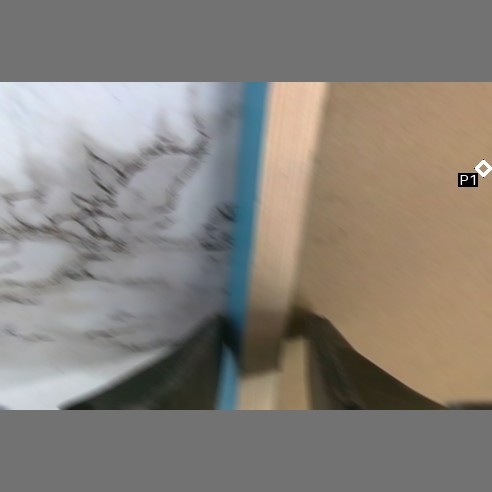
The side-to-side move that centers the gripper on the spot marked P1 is 78 millimeters right.
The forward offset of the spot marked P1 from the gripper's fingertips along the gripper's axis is 48 millimeters.
